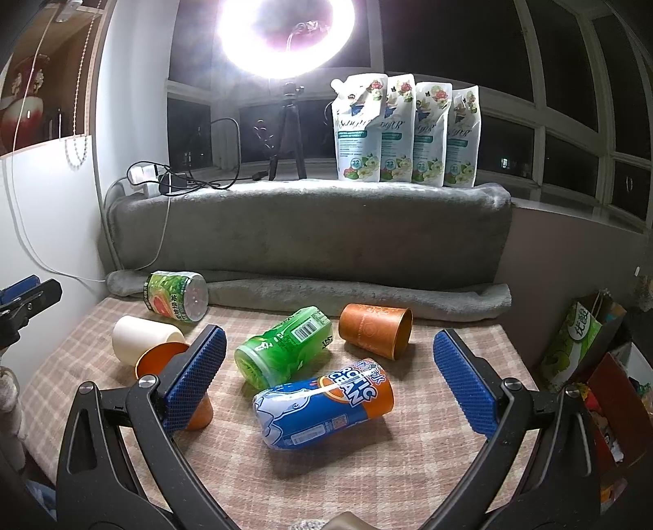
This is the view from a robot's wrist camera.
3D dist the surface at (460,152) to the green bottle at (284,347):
471 mm.
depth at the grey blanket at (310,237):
402 mm.
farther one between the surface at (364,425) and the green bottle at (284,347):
The green bottle at (284,347).
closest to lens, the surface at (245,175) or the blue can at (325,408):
The blue can at (325,408).
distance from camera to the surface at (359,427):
221 mm.
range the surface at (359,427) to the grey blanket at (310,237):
286 mm.
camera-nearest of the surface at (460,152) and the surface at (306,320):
The surface at (306,320).
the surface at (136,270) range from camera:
464 mm.
